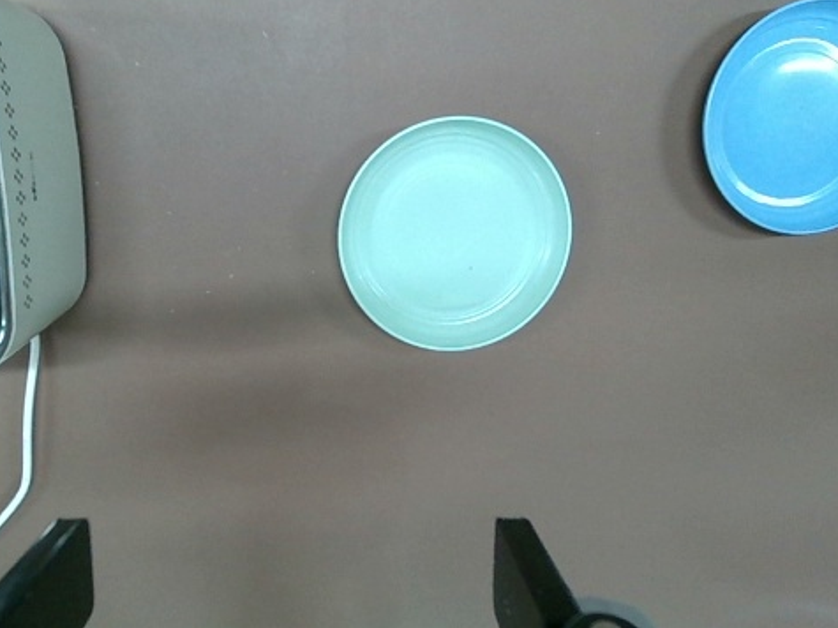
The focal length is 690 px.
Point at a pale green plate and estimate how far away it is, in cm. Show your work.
Position in the image: (456, 233)
Edge pixels: (337, 234), (572, 234)
Span in pixels = 572 − 337 = 235 px
Real span ≈ 20.1 cm
Depth = focal length × real span ÷ span in pixels = 690 × 20.1 ÷ 235 = 59.0 cm
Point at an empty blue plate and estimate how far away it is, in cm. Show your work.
Position in the image: (805, 113)
Edge pixels: (800, 0), (800, 235)
Span in pixels = 235 − 0 = 235 px
Real span ≈ 19.7 cm
Depth = focal length × real span ÷ span in pixels = 690 × 19.7 ÷ 235 = 57.8 cm
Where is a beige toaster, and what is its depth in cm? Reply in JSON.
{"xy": [25, 161], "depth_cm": 43.3}
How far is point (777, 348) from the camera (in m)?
0.639
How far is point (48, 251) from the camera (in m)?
0.469
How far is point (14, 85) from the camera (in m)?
0.423
